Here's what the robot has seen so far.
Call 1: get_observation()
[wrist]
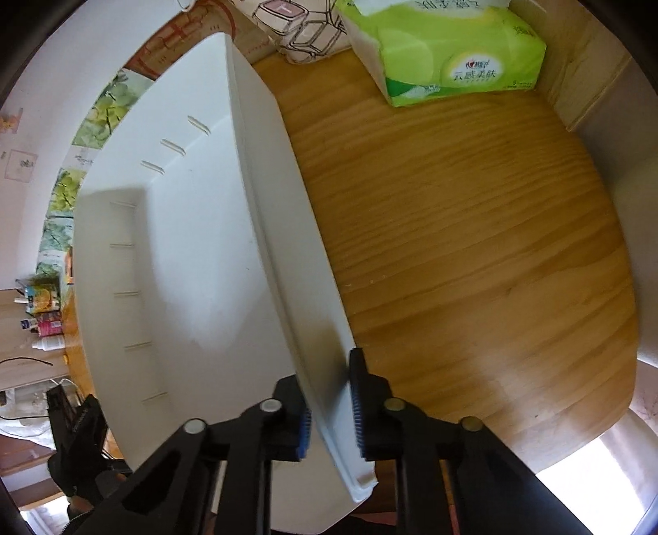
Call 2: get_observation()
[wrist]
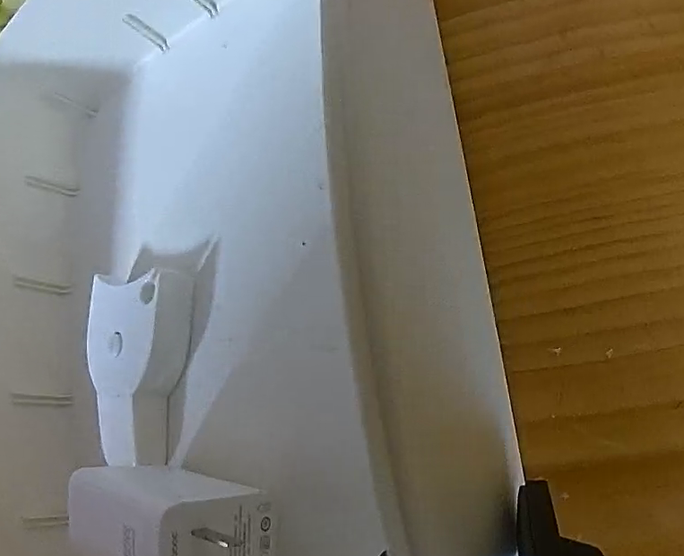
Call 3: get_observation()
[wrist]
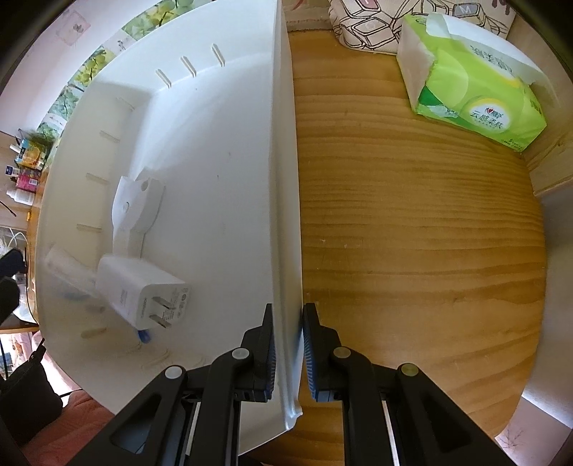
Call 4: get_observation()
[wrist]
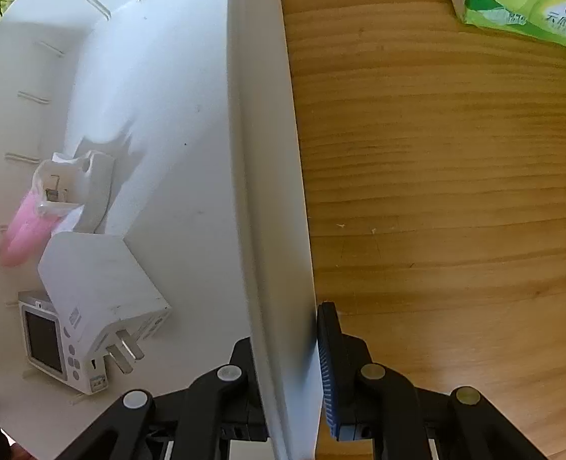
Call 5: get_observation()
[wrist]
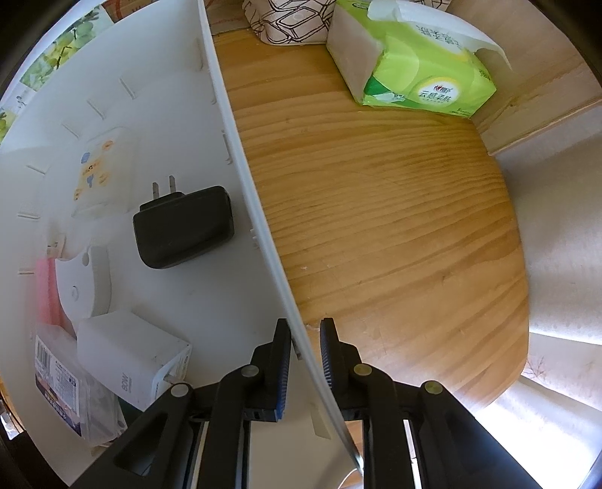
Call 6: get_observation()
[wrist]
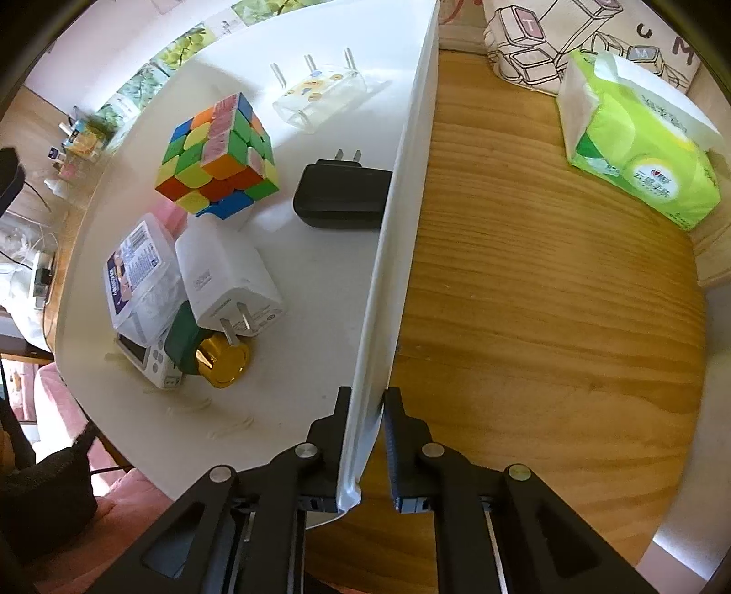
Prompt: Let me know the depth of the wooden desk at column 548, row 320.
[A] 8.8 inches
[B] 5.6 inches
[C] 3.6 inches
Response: B

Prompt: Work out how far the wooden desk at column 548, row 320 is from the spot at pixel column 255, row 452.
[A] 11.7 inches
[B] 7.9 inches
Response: B

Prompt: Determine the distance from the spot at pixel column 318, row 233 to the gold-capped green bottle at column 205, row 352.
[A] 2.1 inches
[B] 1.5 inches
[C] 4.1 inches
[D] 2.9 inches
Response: C

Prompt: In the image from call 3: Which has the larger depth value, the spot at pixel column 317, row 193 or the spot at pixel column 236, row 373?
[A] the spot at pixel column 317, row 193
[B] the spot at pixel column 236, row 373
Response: A

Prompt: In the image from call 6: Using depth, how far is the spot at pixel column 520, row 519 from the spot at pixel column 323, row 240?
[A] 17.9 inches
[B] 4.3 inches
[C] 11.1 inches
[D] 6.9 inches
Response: D

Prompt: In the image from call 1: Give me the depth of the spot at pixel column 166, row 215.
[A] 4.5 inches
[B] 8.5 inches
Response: B

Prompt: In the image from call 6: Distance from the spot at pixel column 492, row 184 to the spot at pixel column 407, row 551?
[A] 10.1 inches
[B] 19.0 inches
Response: A

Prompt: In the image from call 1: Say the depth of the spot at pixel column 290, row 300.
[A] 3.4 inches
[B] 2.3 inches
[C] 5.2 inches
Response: A

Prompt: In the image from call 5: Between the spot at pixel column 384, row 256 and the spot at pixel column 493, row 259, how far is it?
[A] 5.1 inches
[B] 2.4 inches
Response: A

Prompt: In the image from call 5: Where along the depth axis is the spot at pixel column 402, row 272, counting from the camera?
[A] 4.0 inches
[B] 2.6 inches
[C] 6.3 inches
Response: C

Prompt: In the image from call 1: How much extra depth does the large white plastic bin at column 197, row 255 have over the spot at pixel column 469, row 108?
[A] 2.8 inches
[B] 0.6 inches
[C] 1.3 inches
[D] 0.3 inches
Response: A

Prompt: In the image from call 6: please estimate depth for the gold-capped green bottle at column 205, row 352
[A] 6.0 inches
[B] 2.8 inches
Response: A

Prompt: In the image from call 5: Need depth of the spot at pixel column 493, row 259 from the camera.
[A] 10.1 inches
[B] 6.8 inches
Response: B

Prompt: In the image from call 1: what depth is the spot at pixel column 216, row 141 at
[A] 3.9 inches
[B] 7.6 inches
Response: B

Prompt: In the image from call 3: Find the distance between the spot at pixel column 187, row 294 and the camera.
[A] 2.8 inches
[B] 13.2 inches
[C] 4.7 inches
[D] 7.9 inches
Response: B

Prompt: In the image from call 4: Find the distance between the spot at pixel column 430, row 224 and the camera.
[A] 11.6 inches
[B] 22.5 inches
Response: A

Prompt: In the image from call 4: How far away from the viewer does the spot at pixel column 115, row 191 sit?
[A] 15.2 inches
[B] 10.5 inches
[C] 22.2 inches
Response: A

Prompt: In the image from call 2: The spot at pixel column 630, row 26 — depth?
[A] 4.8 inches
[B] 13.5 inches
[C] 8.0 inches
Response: B

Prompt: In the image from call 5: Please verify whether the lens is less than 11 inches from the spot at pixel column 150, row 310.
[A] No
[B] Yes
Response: B

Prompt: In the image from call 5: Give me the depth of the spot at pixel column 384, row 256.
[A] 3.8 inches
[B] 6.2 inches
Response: B

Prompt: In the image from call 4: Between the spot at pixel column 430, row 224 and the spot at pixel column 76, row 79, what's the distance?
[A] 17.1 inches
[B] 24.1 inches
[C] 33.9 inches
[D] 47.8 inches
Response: B

